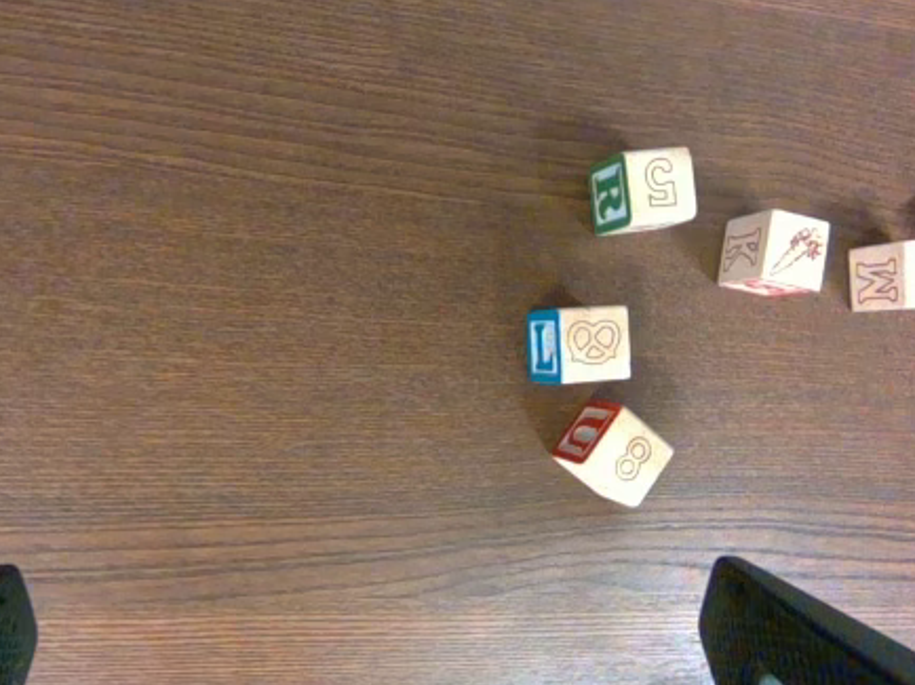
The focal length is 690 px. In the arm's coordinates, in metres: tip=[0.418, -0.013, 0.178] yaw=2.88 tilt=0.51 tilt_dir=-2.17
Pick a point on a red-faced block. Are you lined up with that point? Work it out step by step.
Red-faced block: at (612, 454)
Going straight down, the gripper lands at: (286, 451)
Error right in the image: about 0.129 m
Error up in the image: about 0.000 m
Image right, in the arm's axes = (cos(yaw), sin(yaw)) = (cos(2.88), sin(2.88)) = (-0.966, 0.259)
Image up, in the arm's axes = (-sin(yaw), cos(yaw)) = (-0.259, -0.966)
Move = error right * image right + error up * image up = 0.129 * (-0.966, 0.259) + 0.000 * (-0.259, -0.966) = (-0.125, 0.033) m
Target = tip + move = (0.418, -0.013) + (-0.125, 0.033) = (0.293, 0.020) m
Length of the move = sqrt((-0.125)^2 + 0.033^2) = 0.129 m
Lined up (within 0.02 m)? 0.129 >= 0.02, so no
